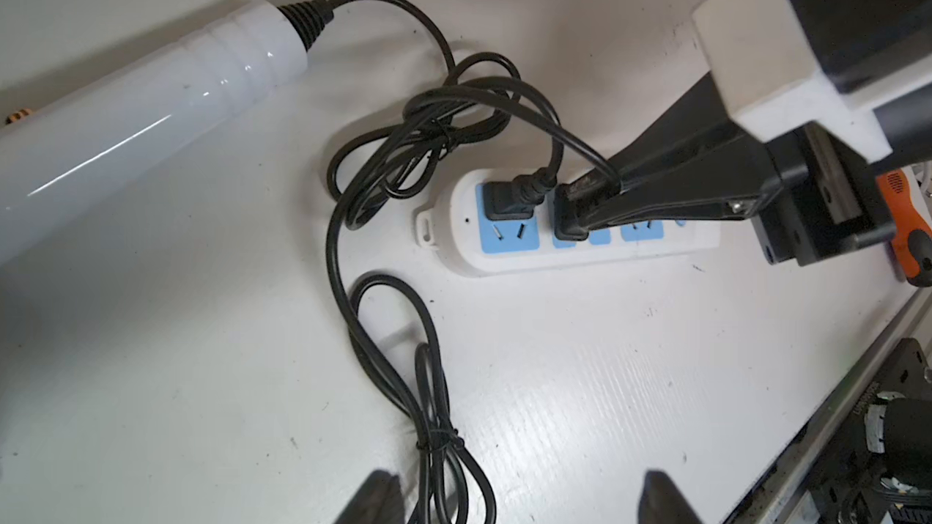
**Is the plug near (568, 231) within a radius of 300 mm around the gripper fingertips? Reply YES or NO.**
YES

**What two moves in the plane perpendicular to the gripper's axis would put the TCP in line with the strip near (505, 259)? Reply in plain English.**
It's 7 mm to the left and 40 mm down in the gripper's frame.

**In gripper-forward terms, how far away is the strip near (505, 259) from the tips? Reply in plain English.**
It's 147 mm.

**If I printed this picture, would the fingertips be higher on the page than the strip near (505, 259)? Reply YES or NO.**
NO.

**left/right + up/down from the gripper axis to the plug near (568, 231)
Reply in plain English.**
To center the plug near (568, 231) on the tool axis, the gripper moves 24 mm to the right and 28 mm down.

